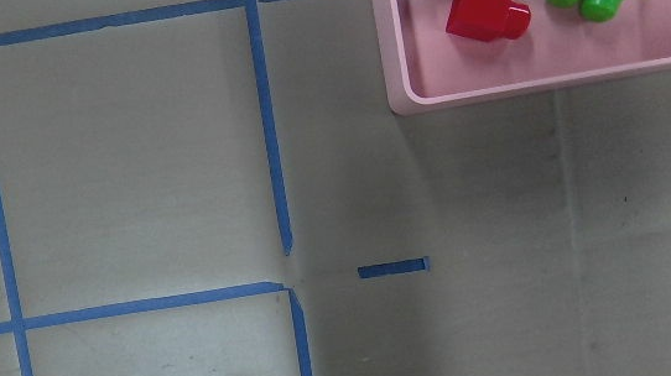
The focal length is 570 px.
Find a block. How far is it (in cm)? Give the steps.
Pixel: (487, 14)
Endpoints: (452, 5), (528, 23)
Span in pixels = √((528 − 452)² + (23 − 5)²) = 78 px
Real span ≈ 6.0 cm
Distance = focal length × real span ÷ span in pixels = 570 × 6.0 ÷ 78 = 43.8 cm
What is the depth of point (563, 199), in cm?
47.8
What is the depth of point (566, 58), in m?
0.470
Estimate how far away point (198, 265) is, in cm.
48.8
